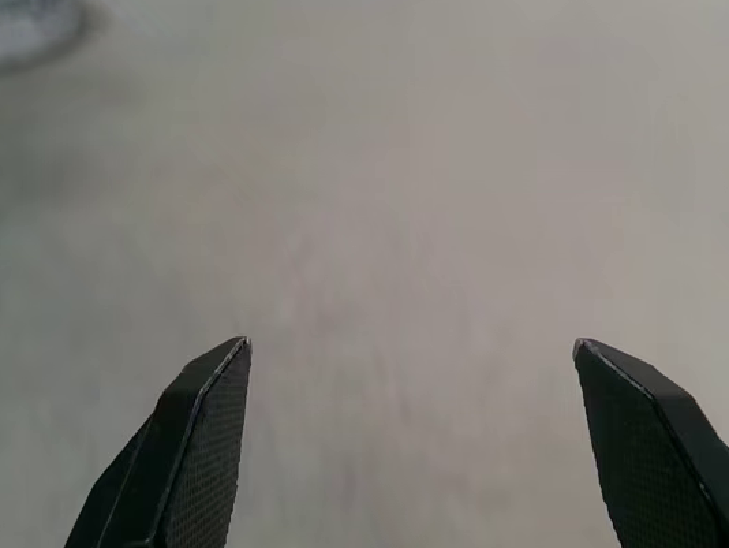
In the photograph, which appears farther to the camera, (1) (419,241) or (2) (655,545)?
(1) (419,241)

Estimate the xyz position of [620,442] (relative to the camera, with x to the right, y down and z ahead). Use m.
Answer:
(0.041, 0.027, 0.085)

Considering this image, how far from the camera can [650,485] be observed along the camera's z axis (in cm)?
7.6

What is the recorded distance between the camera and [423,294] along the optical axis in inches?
8.44

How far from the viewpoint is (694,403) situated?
0.254 feet

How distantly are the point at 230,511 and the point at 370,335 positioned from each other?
11.7 cm

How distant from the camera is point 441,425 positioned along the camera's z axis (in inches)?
6.97

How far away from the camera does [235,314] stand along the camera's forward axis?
0.20 metres

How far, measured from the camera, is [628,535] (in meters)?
0.08

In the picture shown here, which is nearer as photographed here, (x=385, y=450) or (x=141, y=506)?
(x=141, y=506)

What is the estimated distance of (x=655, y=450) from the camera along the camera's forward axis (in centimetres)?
7.5

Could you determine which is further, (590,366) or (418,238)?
(418,238)

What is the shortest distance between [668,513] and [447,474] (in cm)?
9.8

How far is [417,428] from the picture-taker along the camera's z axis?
176 mm

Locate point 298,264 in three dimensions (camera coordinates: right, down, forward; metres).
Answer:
(-0.027, -0.004, 0.219)

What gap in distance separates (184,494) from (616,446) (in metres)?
0.07

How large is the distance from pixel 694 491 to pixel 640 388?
1.7 cm
